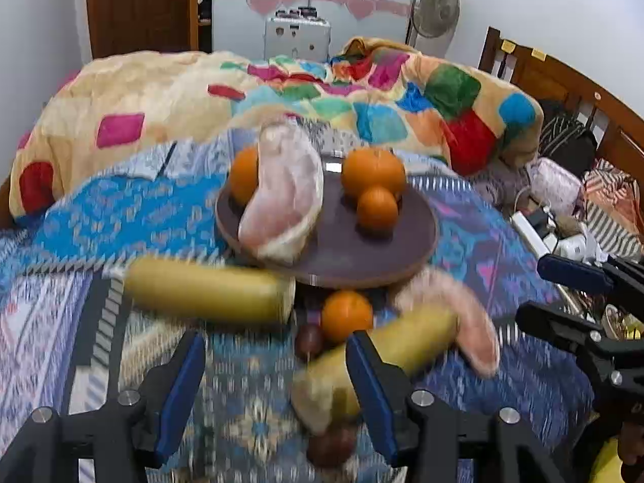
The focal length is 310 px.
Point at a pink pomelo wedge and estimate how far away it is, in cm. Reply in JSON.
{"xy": [283, 195], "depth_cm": 21.7}
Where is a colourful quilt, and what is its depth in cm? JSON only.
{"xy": [327, 99], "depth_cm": 60.5}
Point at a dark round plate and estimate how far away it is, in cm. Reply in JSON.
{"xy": [403, 256], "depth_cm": 23.2}
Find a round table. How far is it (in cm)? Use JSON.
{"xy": [23, 337], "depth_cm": 17.6}
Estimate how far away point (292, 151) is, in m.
0.22
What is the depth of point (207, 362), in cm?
18.3
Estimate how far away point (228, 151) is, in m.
0.46
